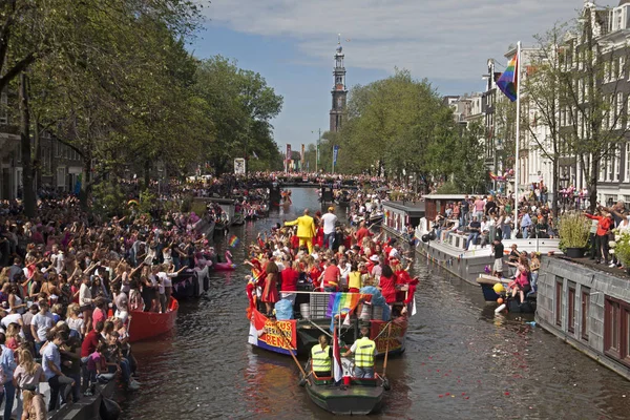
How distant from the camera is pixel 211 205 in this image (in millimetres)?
72375

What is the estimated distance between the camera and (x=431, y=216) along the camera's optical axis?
57156 mm

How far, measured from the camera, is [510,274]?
35.0 meters

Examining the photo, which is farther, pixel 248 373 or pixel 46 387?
pixel 248 373

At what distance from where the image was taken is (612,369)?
22.6m

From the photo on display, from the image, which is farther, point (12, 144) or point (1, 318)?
point (12, 144)

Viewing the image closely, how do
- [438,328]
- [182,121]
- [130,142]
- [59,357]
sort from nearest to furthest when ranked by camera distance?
[59,357]
[438,328]
[182,121]
[130,142]

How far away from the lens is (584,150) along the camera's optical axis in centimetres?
4594

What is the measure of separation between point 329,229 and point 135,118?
7.30m

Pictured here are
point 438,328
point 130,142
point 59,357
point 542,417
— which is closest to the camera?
point 59,357

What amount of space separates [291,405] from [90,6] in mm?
12794

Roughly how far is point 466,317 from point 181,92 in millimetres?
23071

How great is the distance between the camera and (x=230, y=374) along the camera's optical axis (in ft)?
74.5

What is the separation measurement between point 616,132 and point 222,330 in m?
31.0

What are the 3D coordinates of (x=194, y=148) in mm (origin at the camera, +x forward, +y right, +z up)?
(47500, -6364, 3251)

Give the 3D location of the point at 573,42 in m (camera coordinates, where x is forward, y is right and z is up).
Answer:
(46.69, 13.47, 8.71)

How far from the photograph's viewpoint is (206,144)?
69000 millimetres

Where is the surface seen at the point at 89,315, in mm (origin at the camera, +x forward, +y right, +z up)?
(18859, -4733, -2218)

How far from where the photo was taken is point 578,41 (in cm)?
4756

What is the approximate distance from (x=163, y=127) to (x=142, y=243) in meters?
4.77

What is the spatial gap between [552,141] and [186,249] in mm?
24166

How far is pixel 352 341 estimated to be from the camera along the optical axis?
72.2 feet

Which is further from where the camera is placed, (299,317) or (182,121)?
(182,121)
